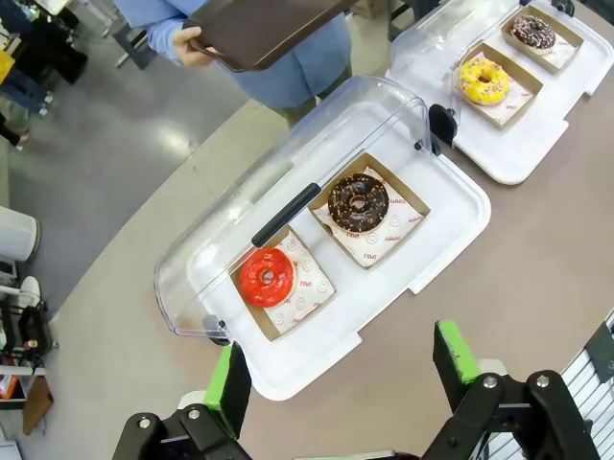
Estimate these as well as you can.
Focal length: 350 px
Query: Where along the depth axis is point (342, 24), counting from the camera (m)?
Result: Somewhere near 0.764 meters.
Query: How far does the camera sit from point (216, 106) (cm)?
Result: Its depth is about 191.8 centimeters.
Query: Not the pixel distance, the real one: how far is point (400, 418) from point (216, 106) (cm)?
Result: Estimated: 191.4 centimeters.
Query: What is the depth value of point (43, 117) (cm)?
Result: Point (43, 117) sits about 284.1 centimeters away.
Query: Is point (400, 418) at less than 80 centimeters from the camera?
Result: yep
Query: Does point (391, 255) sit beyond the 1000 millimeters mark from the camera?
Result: nope
